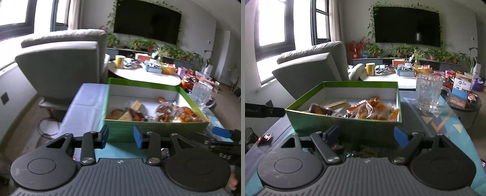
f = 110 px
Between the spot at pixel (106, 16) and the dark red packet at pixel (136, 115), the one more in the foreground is the dark red packet at pixel (136, 115).
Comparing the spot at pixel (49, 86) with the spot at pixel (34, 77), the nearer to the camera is the spot at pixel (34, 77).
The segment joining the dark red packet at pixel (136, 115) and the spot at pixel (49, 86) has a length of 0.714 m.
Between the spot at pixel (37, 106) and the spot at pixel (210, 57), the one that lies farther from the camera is the spot at pixel (210, 57).
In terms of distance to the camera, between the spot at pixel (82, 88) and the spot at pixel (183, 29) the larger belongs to the spot at pixel (183, 29).
